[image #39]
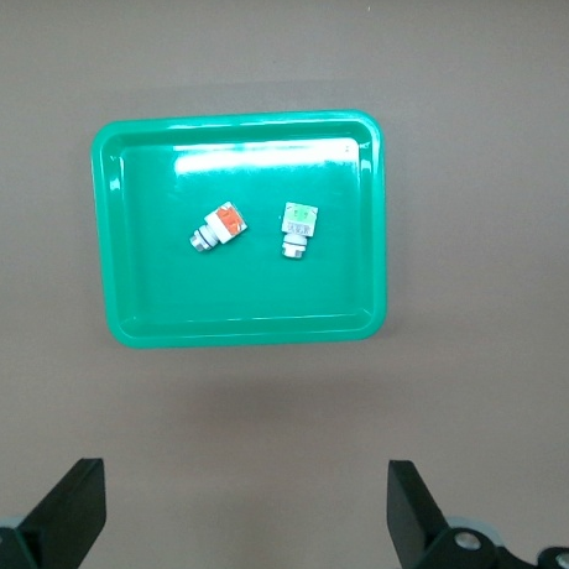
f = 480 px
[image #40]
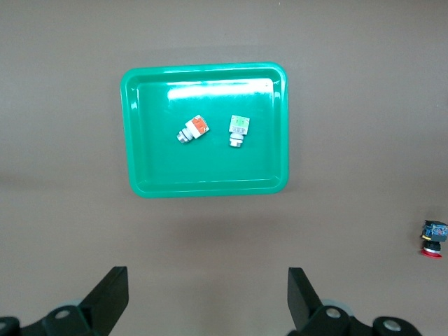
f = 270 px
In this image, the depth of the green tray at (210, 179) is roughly 590mm.
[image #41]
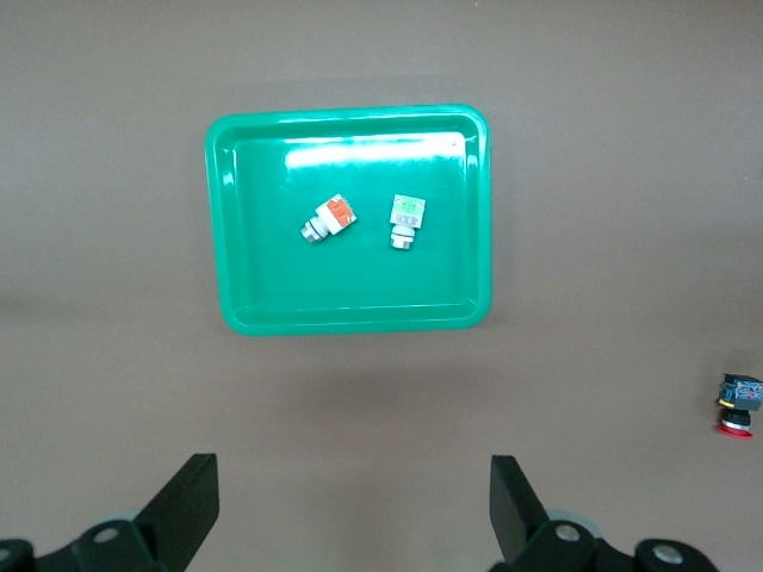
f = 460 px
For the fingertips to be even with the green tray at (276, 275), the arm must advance 426mm.
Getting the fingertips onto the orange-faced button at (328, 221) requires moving 57mm to the left, 111mm up and 390mm forward.
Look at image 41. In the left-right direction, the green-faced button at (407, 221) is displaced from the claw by 35mm to the right.
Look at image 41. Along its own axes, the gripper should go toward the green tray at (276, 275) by 129mm to the left and 45mm up.
